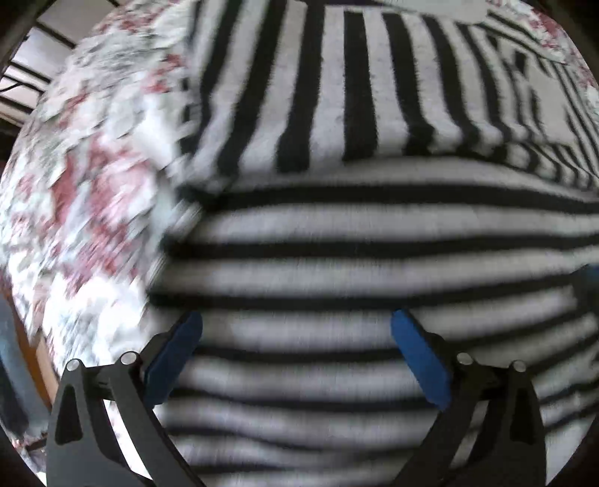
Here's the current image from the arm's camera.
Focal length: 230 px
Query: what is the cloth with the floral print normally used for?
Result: it looks like a cover or sheet, which is normally used to cover a surface such as a bed or a table.
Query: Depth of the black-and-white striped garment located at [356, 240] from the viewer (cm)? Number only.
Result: 9.5
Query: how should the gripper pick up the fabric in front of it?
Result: pinch an edge and lift gently
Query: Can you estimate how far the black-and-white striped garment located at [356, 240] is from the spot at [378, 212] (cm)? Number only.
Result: 1.6
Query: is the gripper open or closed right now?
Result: it's open
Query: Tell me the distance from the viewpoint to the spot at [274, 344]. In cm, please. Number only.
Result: 9.6
